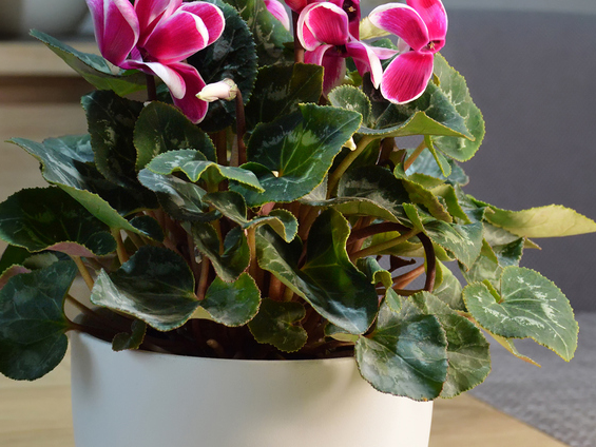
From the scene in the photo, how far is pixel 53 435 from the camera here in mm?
779

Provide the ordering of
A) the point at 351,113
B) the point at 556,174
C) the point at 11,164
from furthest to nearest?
1. the point at 11,164
2. the point at 556,174
3. the point at 351,113

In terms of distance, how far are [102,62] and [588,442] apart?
0.44 metres

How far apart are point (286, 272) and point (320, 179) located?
39mm

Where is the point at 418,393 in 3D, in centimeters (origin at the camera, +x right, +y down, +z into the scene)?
(4, 6, 46)

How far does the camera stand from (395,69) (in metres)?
0.47

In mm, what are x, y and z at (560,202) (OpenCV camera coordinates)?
(283, -22, 1369)

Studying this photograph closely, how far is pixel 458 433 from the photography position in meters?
0.80

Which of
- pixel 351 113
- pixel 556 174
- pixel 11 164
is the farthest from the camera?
pixel 11 164

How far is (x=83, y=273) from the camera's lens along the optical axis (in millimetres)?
501

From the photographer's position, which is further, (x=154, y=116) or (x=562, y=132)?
(x=562, y=132)

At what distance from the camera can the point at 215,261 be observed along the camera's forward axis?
45 cm

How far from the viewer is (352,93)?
0.48 meters

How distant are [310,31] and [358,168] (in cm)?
5

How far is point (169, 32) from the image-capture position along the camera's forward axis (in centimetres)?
45

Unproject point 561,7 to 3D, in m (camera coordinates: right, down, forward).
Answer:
(0.58, -0.47, 2.80)

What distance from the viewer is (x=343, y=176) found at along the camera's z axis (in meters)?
0.49

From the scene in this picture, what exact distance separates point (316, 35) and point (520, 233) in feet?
0.46

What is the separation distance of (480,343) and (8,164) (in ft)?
5.65

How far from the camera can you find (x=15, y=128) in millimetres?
2110

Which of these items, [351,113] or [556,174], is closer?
[351,113]

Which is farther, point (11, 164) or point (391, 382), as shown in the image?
point (11, 164)

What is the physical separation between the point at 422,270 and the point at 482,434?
30 cm
